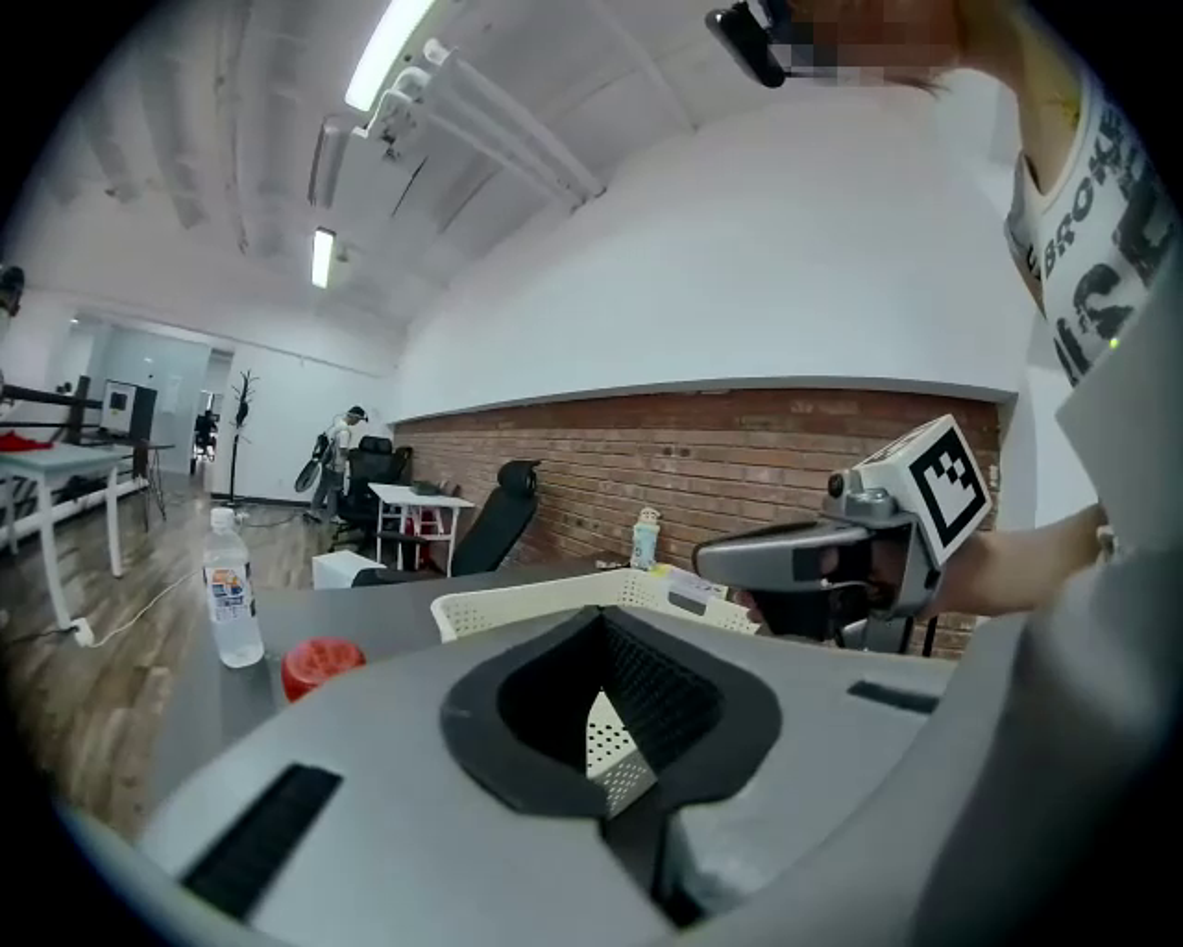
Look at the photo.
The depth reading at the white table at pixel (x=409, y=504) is 1551 millimetres.
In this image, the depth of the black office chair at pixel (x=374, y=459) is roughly 2567 millimetres.
